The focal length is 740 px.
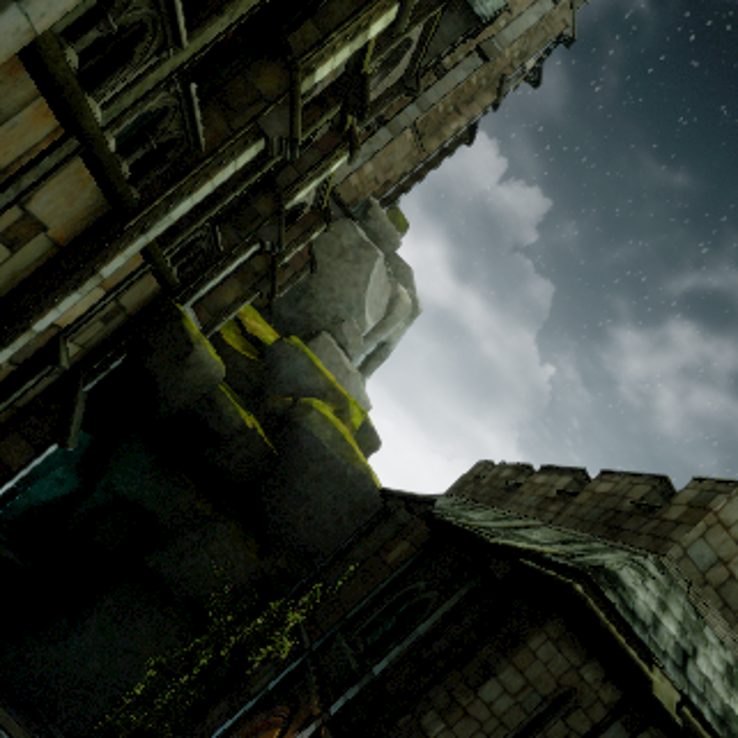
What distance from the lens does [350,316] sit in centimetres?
3224

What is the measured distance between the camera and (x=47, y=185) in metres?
9.28

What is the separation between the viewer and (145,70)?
8.84 meters

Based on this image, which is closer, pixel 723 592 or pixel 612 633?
pixel 612 633

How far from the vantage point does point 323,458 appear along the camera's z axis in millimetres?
23106

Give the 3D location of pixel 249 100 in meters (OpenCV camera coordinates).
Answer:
(-1.81, -3.93, 11.84)

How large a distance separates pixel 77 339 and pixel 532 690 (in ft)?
36.7

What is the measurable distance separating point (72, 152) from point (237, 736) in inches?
450

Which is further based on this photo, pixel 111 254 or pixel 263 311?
pixel 263 311

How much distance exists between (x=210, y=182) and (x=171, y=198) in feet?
2.19

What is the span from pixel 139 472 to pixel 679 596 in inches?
629

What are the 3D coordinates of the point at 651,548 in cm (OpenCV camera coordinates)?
(483, 312, 1228)

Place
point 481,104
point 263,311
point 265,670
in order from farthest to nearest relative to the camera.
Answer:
point 481,104 → point 263,311 → point 265,670

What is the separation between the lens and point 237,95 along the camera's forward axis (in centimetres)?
1182

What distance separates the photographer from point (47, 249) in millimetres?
10753

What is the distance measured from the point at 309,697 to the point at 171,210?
906 centimetres

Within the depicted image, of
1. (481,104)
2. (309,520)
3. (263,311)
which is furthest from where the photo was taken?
(481,104)

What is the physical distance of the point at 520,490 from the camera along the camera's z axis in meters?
20.1

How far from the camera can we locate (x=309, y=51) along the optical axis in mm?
11997

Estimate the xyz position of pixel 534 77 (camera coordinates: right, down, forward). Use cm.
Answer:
(862, -1478, 4130)

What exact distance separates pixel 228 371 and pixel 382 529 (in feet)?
26.8

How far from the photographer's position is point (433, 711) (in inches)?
393

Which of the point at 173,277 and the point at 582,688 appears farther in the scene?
the point at 173,277
